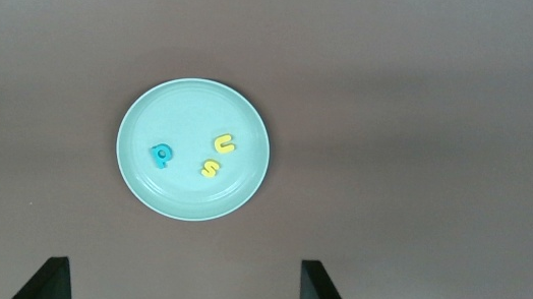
remaining fingertip advance to the blue plate @ (188, 179)	37.6 centimetres
the blue plate @ (188, 179) left-right relation to gripper	left
